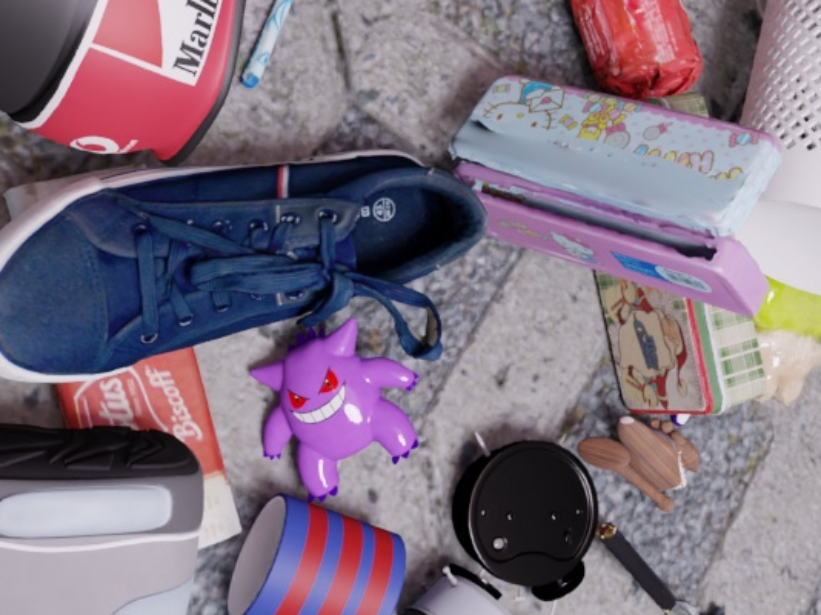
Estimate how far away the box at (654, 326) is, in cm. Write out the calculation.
Opposite edges: (658, 100), (727, 410)
True size ≈ 20.9 cm
Size in pixels = √((727 − 658)² + (410 − 100)²) = 318 px
Focal length ≈ 1410 px
Depth = focal length × true size / size in pixels = 1410 × 20.9 / 318 = 92.7 cm
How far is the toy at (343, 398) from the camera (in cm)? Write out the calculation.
Opposite edges: (263, 455), (417, 374)
True size ≈ 10.3 cm
Size in pixels = √((417 − 263)² + (455 − 374)²) = 174 px
Depth = focal length × true size / size in pixels = 1410 × 10.3 / 174 = 83.5 cm
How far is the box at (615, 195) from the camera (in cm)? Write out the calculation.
Opposite edges: (455, 134), (746, 221)
True size ≈ 18.5 cm
Size in pixels = √((746 − 455)² + (221 − 134)²) = 304 px
Depth = focal length × true size / size in pixels = 1410 × 18.5 / 304 = 85.8 cm
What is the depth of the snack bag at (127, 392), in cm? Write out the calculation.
Opposite edges: (9, 190), (231, 537)
True size ≈ 23.1 cm
Size in pixels = √((231 − 9)² + (537 − 190)²) = 412 px
Depth = focal length × true size / size in pixels = 1410 × 23.1 / 412 = 79.1 cm
